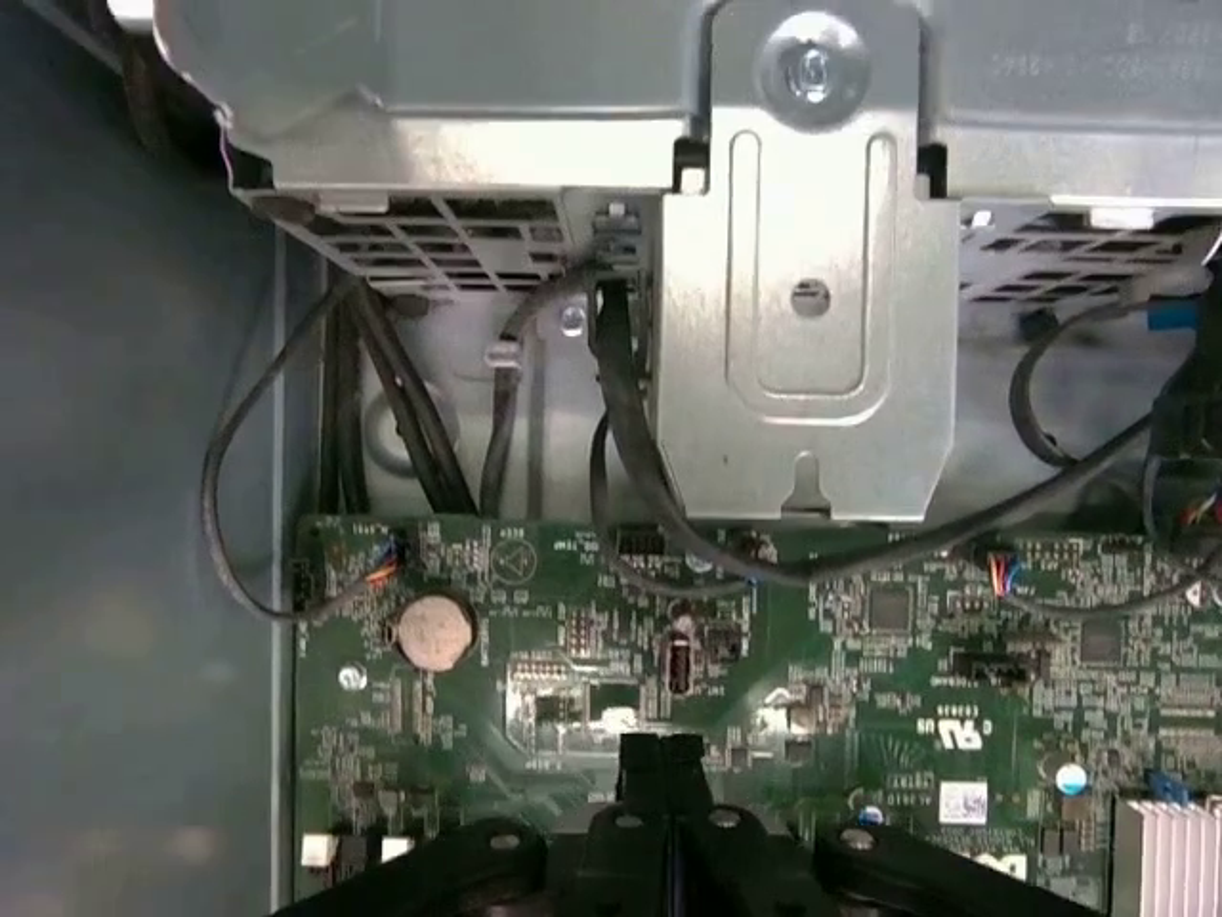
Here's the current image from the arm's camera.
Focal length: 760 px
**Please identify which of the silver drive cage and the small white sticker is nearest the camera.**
The silver drive cage

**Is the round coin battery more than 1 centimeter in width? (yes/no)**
Yes

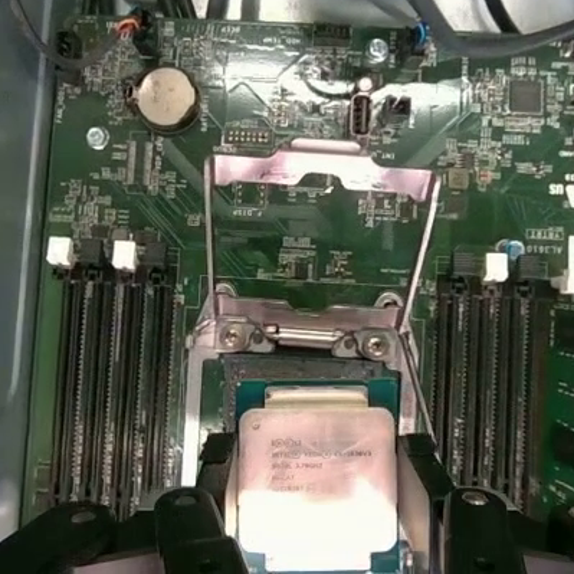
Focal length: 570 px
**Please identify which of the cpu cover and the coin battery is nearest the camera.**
The cpu cover

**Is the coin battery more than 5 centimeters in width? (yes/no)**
No

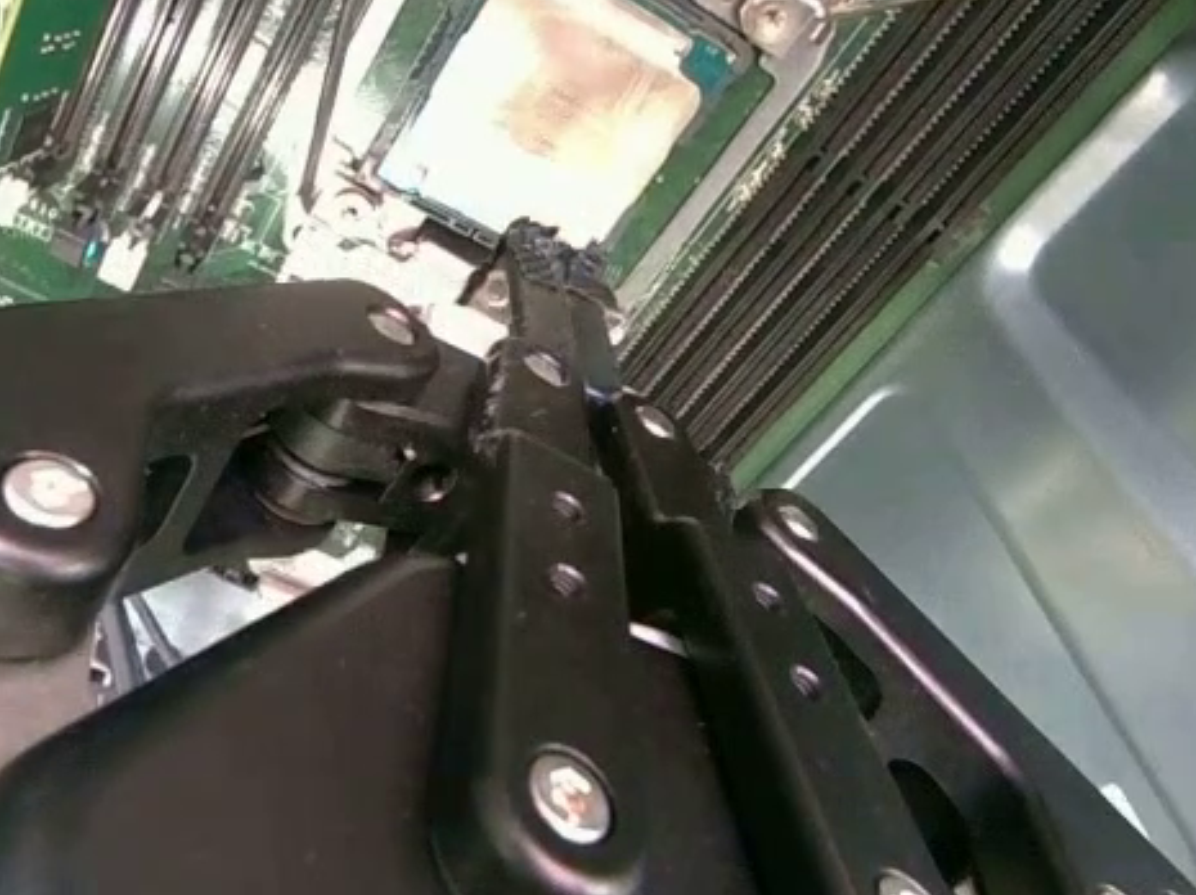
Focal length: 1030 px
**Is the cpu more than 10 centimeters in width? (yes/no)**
No

